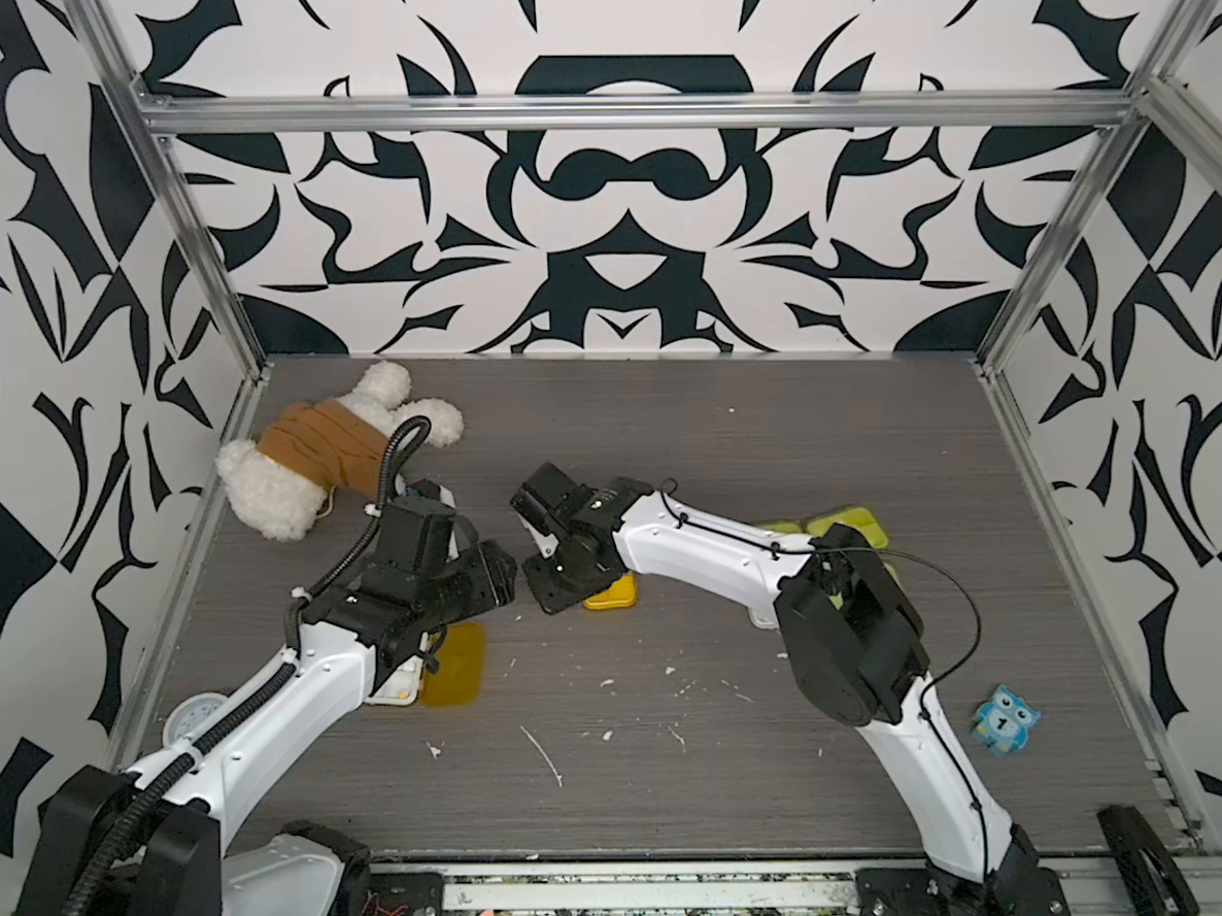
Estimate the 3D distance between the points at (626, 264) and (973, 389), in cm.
58.3
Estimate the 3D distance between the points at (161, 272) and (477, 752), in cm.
74.0
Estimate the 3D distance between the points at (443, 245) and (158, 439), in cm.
45.9
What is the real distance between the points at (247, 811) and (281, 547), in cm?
53.1
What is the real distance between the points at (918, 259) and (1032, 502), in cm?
38.3
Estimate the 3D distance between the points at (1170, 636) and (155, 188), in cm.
136.6
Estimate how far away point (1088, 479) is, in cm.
105.2
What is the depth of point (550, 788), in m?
0.837
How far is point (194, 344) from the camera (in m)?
1.113
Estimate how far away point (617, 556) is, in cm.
70.9
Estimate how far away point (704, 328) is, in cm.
124.2
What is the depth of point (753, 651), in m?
0.930
